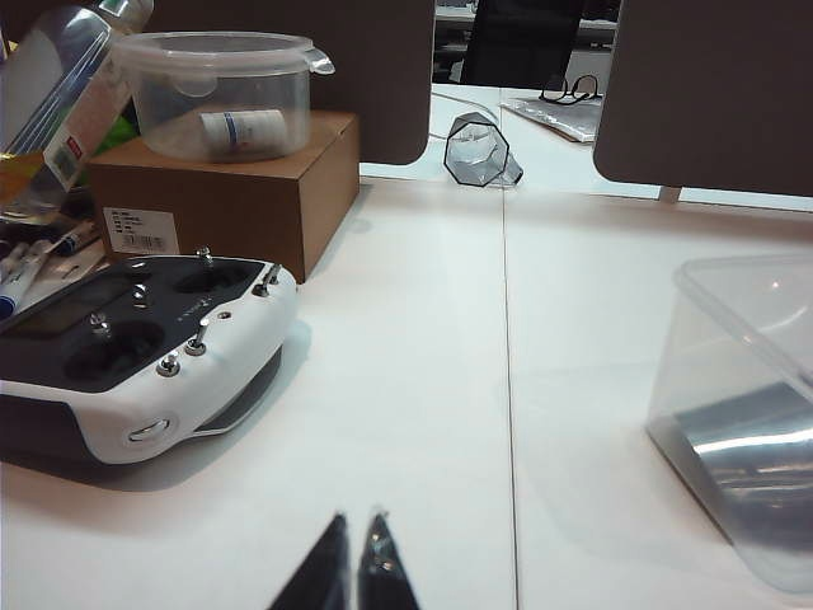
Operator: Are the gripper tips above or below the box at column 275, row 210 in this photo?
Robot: Below.
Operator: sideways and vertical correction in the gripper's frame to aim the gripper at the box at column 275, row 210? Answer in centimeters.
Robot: Left 10.6 cm, down 7.4 cm.
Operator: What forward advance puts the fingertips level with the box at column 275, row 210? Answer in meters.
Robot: 0.368 m.
